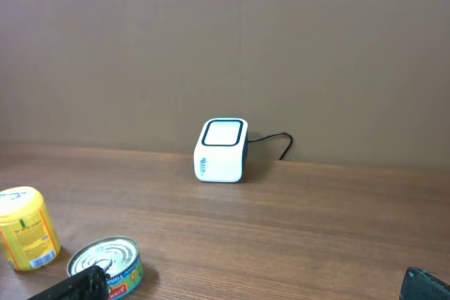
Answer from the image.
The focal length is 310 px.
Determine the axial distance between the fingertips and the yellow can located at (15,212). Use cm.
21.1 centimetres

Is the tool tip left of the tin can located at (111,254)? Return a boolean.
false

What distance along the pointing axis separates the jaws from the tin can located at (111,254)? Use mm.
197 millimetres

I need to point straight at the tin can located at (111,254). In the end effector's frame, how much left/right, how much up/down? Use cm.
left 16.1 centimetres / down 15.7 centimetres

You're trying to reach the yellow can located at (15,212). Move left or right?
left

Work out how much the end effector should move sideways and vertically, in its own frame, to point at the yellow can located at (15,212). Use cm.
left 26.6 centimetres / down 11.3 centimetres

